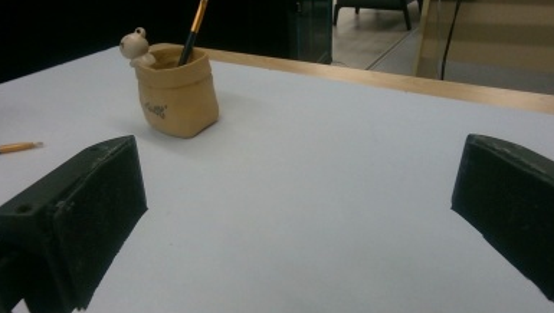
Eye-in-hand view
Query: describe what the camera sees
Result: Two dark gripper jaws frame a white table with a tan sack-shaped holder that has a small figure on its rim and a brush or pen sticking out, plus a thin pencil-like stick at the left.
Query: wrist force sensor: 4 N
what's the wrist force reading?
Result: 4 N
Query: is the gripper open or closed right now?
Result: The gripper is open, with its jaws wide apart.
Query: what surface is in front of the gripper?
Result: white tabletop with a wood-colored edge
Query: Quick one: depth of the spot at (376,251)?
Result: 198 mm
